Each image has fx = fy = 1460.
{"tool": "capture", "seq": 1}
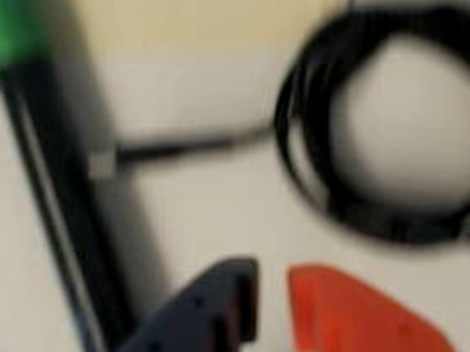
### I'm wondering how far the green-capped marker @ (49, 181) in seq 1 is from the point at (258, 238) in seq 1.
approximately 4.9 cm

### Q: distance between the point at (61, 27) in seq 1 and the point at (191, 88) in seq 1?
approximately 3.4 cm

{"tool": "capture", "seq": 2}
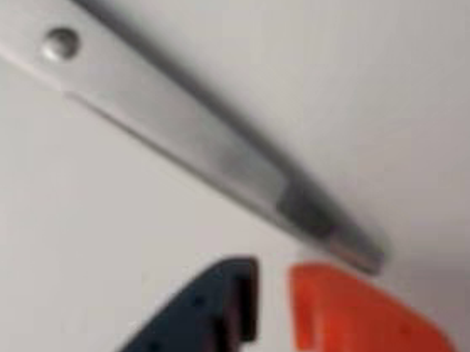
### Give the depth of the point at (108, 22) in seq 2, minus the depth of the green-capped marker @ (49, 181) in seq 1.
-13.7 cm

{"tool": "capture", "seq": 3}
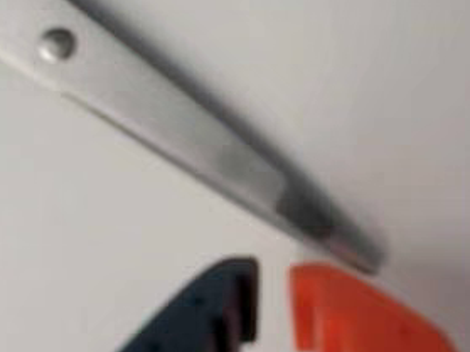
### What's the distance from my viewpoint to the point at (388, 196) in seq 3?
approximately 19.5 cm

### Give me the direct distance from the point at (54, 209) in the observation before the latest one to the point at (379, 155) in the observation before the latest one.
approximately 4.4 cm

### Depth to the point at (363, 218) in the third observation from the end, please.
approximately 33.0 cm

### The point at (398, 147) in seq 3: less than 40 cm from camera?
yep

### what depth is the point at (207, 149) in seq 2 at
approximately 18.8 cm

